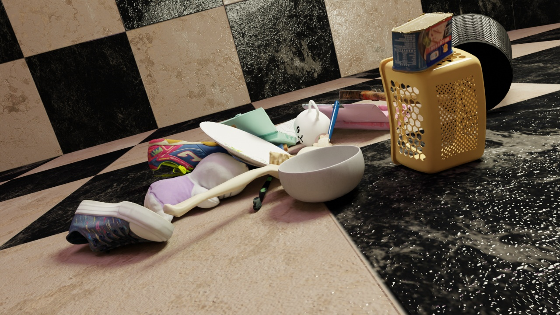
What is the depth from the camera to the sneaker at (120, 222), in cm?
65.8
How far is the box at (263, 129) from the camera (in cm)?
100.2
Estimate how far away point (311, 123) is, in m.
0.93
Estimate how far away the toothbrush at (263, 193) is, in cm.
74.5
